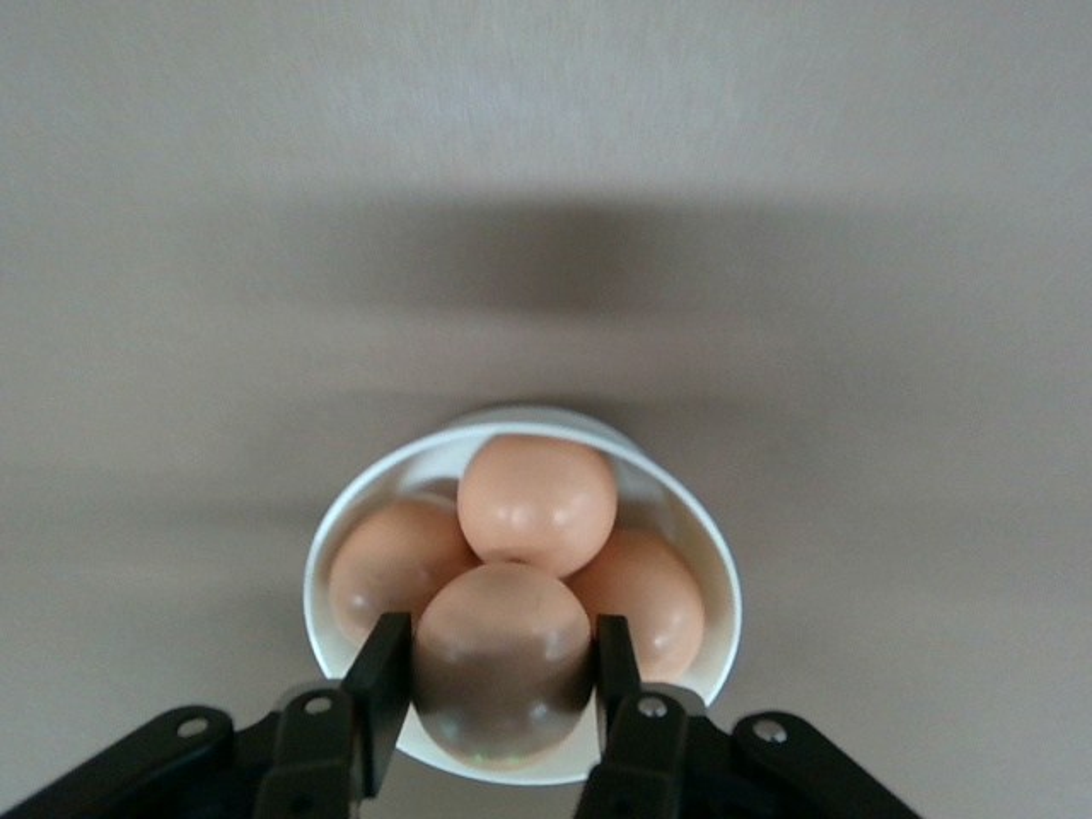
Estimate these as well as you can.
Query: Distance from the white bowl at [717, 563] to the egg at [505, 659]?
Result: 72 millimeters
